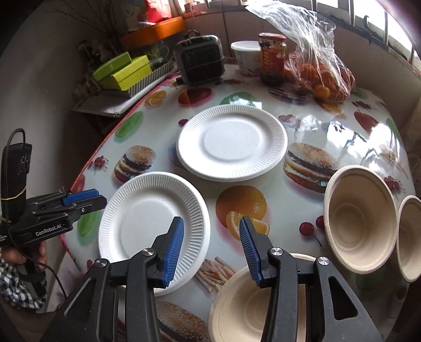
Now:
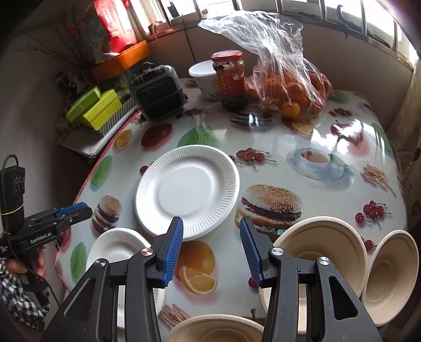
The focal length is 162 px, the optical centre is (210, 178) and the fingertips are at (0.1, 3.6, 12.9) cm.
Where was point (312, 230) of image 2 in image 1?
[350, 178]
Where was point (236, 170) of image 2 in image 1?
[283, 128]
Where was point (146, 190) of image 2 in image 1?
[190, 136]
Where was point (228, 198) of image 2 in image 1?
[277, 150]
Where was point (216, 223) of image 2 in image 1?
[265, 169]
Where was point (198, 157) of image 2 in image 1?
[244, 114]
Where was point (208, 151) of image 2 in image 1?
[254, 111]
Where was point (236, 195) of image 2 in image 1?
[285, 148]
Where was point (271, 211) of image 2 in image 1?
[314, 165]
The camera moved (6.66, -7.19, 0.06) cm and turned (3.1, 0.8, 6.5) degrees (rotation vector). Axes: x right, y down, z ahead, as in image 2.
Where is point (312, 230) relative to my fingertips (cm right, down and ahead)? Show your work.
Same point in image 1: (350, 178)
Lens distortion: too large to triangulate
Estimated depth: about 14.6 cm
Right of the camera: about 11.2 cm
Down from the camera: about 5.7 cm
Offset = (right, down, depth) - fingertips = (11.2, 5.7, 14.6) - (0.1, 3.6, 12.9) = (11.1, 2.1, 1.7) cm
Between the fingers? no
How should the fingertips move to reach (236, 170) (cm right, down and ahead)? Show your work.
Same point in image 1: (283, 128)
Lens distortion: too large to triangulate
Estimated depth: about 24.3 cm
Right of the camera = (x - centre x) * depth / focal length = (236 - 210) * 24.3 / 162 = 3.9 cm
Down from the camera = (y - centre y) * depth / focal length = (170 - 178) * 24.3 / 162 = -1.2 cm
Offset = (right, down, depth) - fingertips = (3.9, -1.2, 24.3) - (0.1, 3.6, 12.9) = (3.8, -4.8, 11.4) cm
Between the fingers? no
